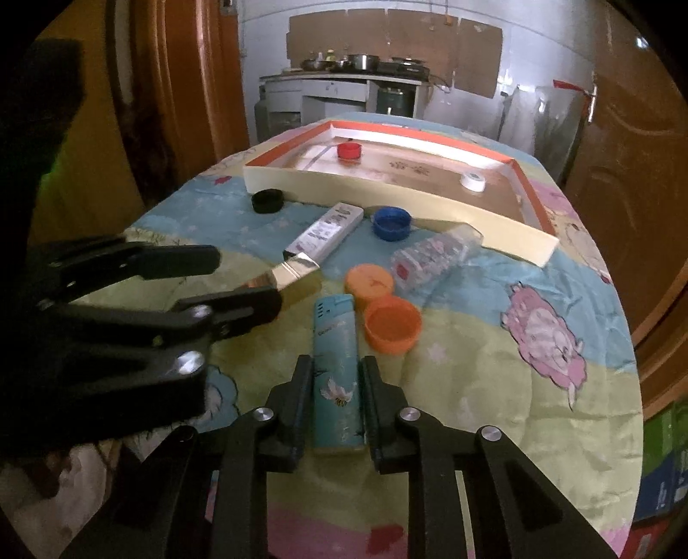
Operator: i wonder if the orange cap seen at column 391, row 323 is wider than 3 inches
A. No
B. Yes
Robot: A
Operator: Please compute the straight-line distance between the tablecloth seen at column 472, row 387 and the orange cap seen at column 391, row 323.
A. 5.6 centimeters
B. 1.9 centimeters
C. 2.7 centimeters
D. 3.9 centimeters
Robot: A
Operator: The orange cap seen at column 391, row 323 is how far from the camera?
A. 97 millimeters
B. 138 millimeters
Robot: B
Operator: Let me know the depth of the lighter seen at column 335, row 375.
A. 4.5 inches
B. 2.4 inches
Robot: A
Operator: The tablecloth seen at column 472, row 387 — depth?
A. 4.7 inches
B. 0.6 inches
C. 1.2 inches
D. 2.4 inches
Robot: A
